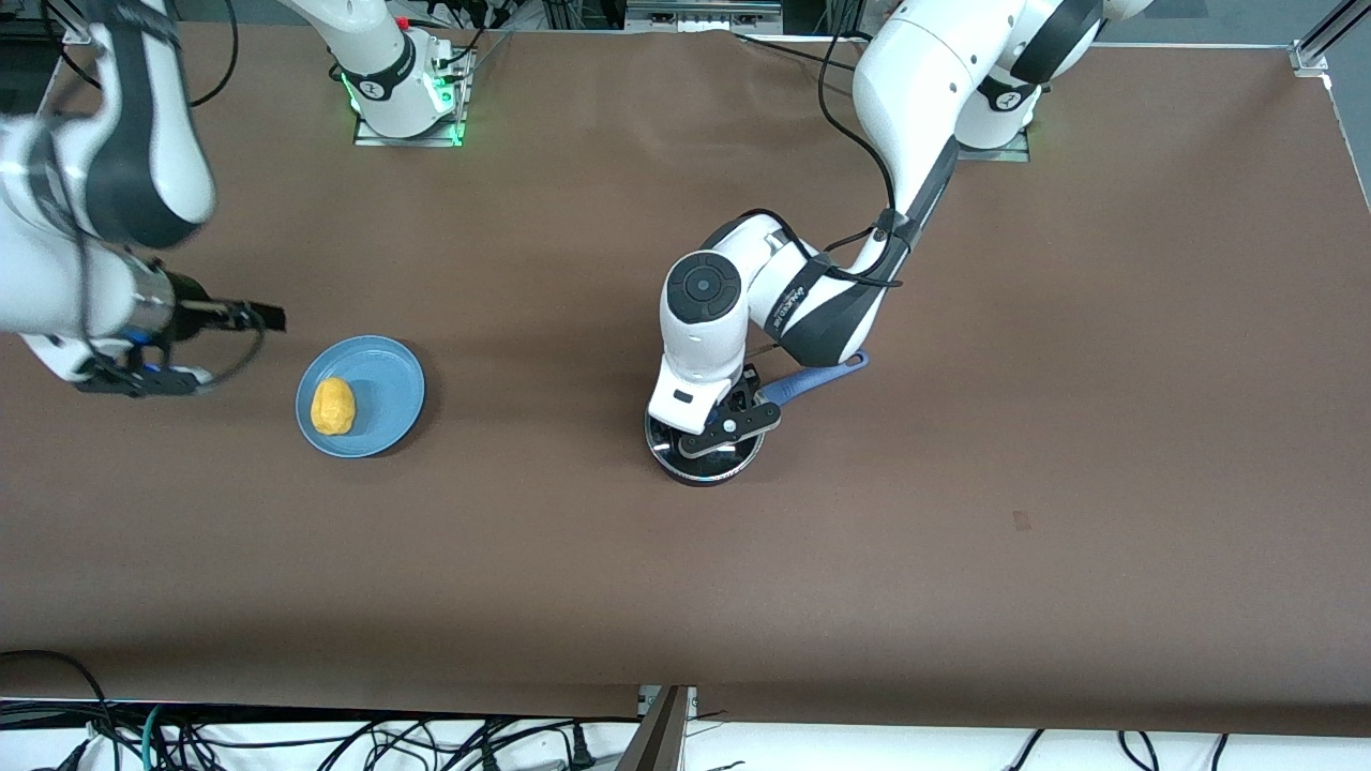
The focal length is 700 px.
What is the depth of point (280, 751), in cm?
94.7
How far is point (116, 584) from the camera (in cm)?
101.6
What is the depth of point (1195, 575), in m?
1.018
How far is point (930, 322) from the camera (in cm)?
114.8
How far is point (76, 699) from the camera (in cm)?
96.8
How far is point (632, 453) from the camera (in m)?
1.075
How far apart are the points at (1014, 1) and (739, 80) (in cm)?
70.5
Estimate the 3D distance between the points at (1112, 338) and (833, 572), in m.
0.602
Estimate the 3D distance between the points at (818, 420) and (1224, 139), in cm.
93.2
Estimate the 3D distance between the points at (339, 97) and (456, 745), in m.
1.114
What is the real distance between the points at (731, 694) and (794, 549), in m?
0.218
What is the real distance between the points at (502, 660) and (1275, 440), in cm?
121.4
